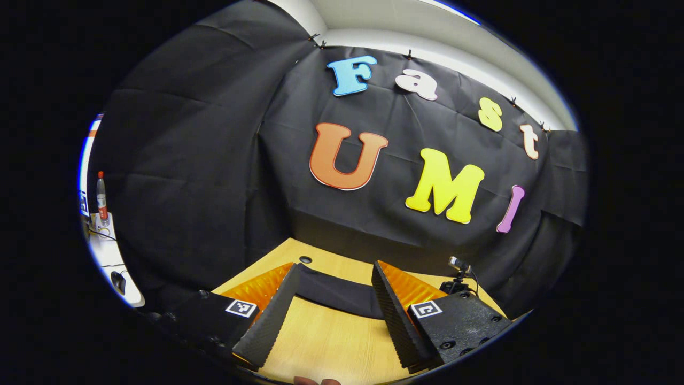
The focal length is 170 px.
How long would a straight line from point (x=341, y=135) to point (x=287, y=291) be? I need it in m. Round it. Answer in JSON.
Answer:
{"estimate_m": 0.68}
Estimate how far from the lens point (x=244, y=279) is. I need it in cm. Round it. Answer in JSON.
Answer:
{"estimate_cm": 38}
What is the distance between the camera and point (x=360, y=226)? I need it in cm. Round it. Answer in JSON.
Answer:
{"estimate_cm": 68}
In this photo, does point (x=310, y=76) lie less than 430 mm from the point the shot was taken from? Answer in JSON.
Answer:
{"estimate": false}
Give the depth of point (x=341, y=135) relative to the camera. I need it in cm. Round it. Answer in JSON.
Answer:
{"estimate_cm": 68}
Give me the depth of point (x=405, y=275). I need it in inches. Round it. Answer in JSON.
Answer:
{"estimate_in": 4}
